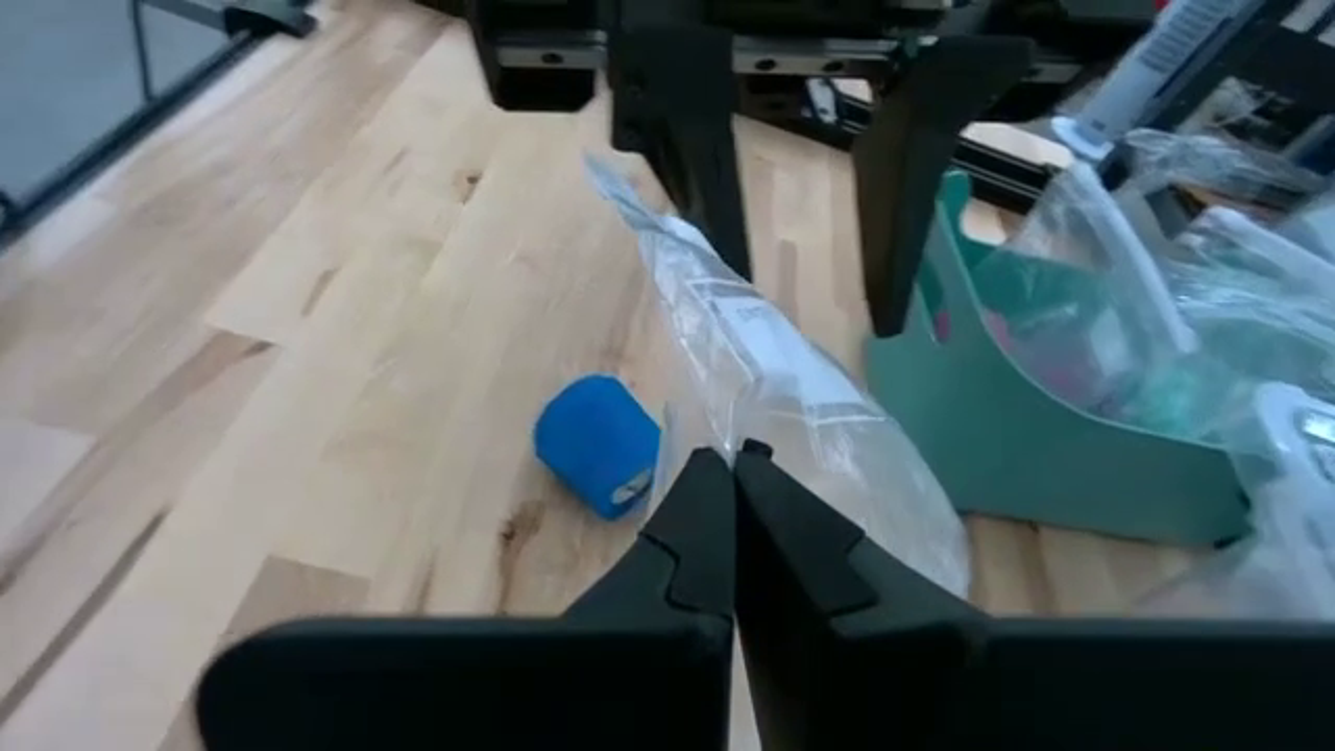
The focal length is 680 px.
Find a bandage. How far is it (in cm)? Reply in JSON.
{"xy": [599, 443], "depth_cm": 32.1}
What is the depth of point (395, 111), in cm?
49.1
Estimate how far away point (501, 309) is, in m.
0.401
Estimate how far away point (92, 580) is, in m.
0.258
